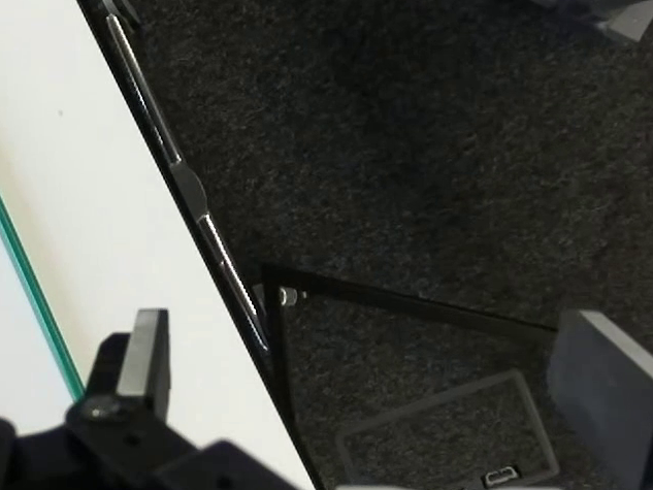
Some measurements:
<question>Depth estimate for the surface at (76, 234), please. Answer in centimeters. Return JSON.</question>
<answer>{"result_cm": 44.8}</answer>
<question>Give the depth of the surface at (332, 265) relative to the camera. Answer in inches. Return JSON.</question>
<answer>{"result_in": 48.4}</answer>
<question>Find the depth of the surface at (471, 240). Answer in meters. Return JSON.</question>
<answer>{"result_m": 1.231}</answer>
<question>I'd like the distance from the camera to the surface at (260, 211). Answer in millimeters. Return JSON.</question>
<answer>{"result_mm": 1205}</answer>
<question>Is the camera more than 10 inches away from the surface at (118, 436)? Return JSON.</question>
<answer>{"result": false}</answer>
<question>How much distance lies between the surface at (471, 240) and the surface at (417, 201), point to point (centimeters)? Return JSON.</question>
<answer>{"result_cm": 11.3}</answer>
